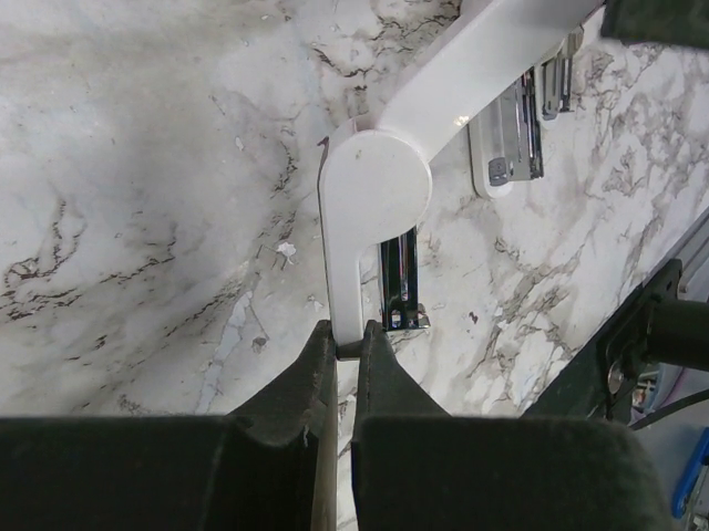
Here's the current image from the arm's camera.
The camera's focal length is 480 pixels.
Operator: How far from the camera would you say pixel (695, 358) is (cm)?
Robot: 40.5 cm
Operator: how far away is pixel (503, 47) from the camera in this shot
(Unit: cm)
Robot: 9.7 cm
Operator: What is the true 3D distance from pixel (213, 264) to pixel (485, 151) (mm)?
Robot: 157 mm
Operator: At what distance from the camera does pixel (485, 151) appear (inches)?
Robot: 9.9 in
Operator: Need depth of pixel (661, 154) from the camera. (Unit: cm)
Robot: 45.3 cm
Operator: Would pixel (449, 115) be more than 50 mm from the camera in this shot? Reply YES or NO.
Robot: YES
